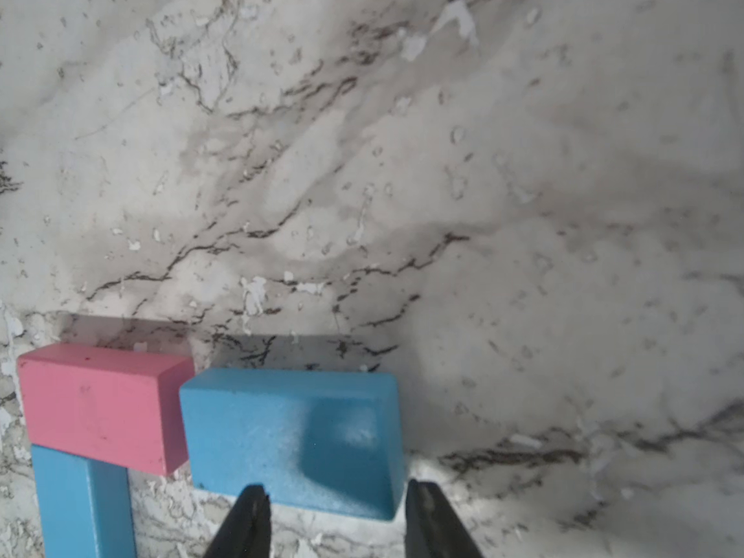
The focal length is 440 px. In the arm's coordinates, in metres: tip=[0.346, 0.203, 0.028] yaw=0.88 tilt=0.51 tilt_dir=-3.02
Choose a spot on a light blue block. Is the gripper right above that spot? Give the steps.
Light blue block: at (289, 438)
Where the gripper would land: (340, 496)
Gap right in the image ≈ -0.013 m
Gap up in the image ≈ 0.011 m
Image right, in the arm's axes = (cos(yaw), sin(yaw)) = (cos(0.88), sin(0.88)) = (0.637, 0.771)
Image up, in the arm's axes = (-sin(yaw), cos(yaw)) = (-0.771, 0.637)
Move = gap right × image right + gap up × image up = -0.013 × (0.637, 0.771) + 0.011 × (-0.771, 0.637) = (-0.017, -0.003) m
New position = tip + move = (0.346, 0.203) + (-0.017, -0.003) = (0.329, 0.200) m
Distance to move = √((-0.017)² + (-0.003)²) = 0.017 m
Lined up (within 0.02 m)? 0.017 < 0.02, so yes
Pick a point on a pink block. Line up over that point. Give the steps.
Pink block: at (104, 406)
Where the gripper would land: (340, 496)
Gap right in the image ≈ -0.075 m
Gap up in the image ≈ 0.007 m
Image right, in the arm's axes = (cos(yaw), sin(yaw)) = (cos(0.88), sin(0.88)) = (0.637, 0.771)
Image up, in the arm's axes = (-sin(yaw), cos(yaw)) = (-0.771, 0.637)
Move = gap right × image right + gap up × image up = -0.075 × (0.637, 0.771) + 0.007 × (-0.771, 0.637) = (-0.053, -0.053) m
New position = tip + move = (0.346, 0.203) + (-0.053, -0.053) = (0.293, 0.150) m
Distance to move = √((-0.053)² + (-0.053)²) = 0.075 m
Already lined up (within 0.02 m)? 0.075 ≥ 0.02, so no
